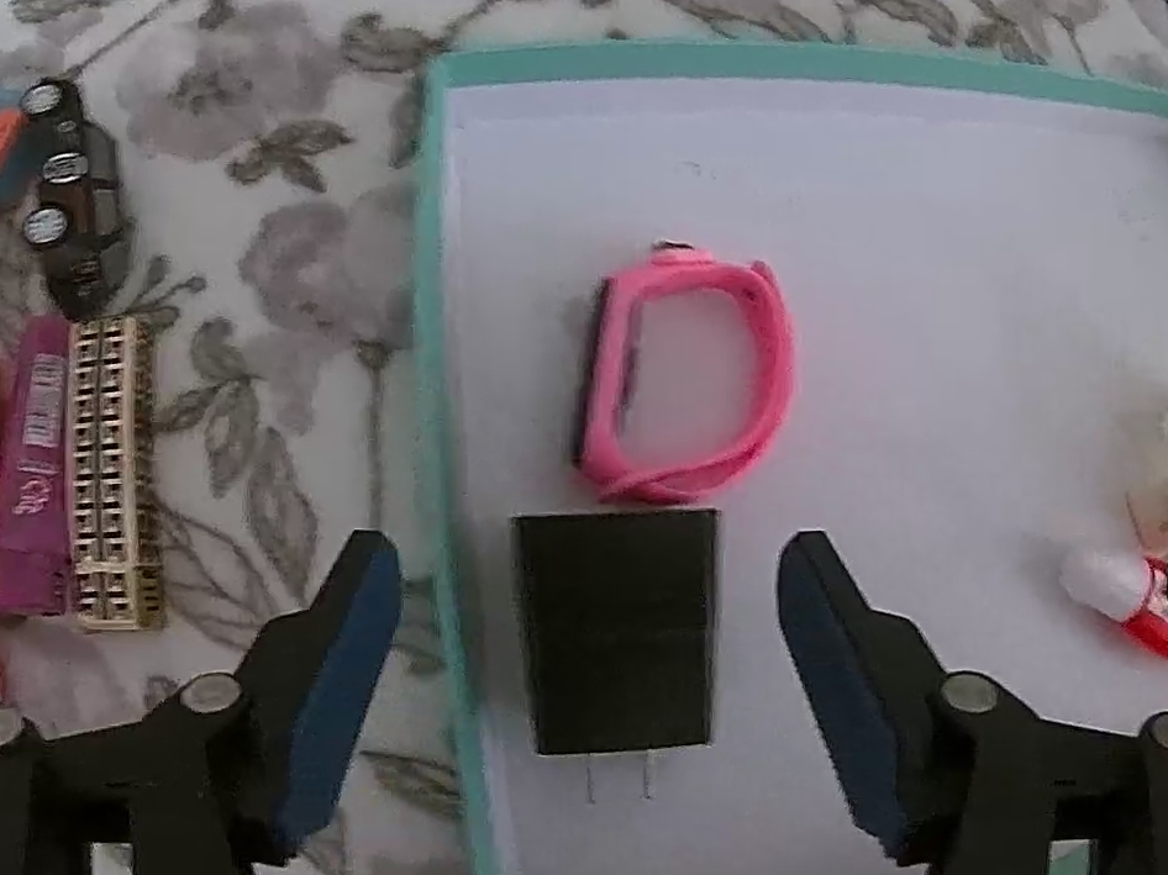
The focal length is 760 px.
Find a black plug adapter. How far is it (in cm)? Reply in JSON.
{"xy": [616, 630], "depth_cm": 14.3}
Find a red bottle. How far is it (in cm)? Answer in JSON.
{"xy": [1130, 596], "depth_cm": 16.2}
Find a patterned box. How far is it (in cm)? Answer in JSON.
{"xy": [111, 473], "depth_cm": 15.9}
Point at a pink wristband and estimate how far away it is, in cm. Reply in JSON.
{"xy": [685, 383], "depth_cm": 18.7}
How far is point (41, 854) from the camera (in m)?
0.047
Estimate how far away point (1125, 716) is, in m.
0.169
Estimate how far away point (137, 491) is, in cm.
16.3
